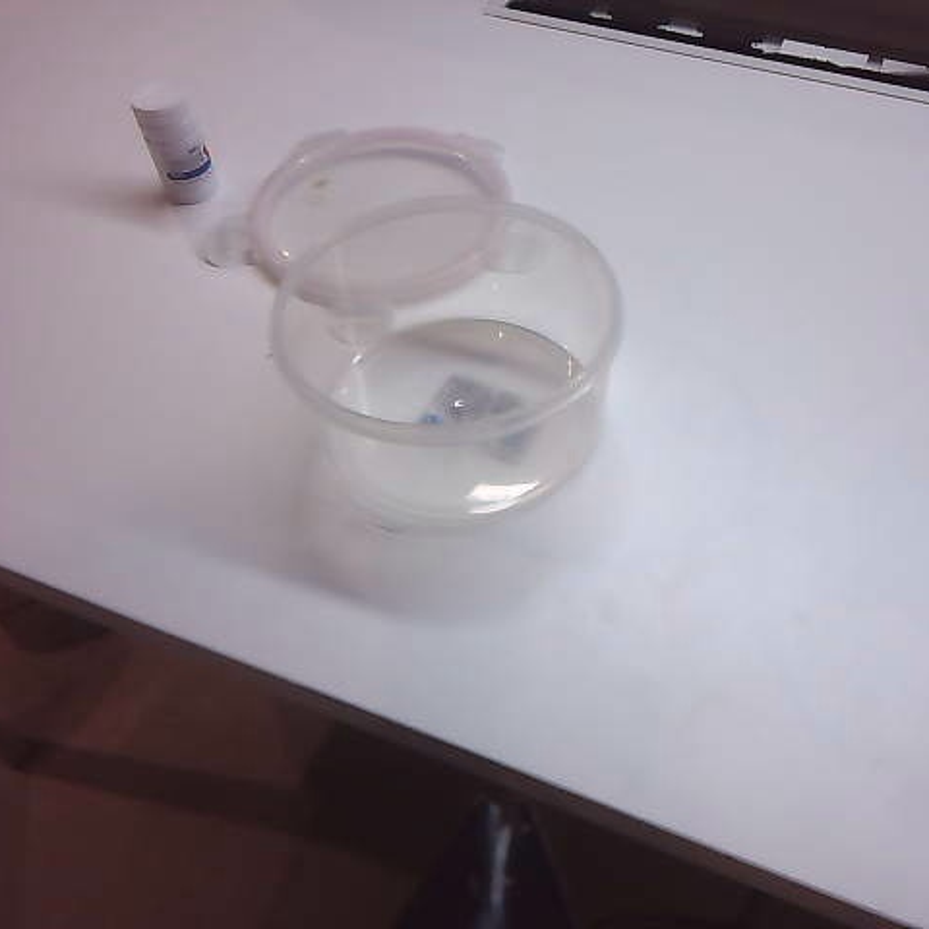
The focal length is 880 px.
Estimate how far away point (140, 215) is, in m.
0.551
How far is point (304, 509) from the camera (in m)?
0.415
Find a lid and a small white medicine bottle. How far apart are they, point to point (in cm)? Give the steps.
Lid: pixel (364, 184), depth ≈ 57.2 cm
Small white medicine bottle: pixel (173, 146), depth ≈ 52.5 cm
Offset in the image plane ≈ 10.3 cm
Depth offset = 57.2 - 52.5 = 4.7 cm
Straight-line distance = √(offset in the image plane² + depth offset²) = √(10.3² + 4.7²) = 11.3 cm
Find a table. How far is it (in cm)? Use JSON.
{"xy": [877, 486], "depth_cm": 42.5}
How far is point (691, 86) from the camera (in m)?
0.648
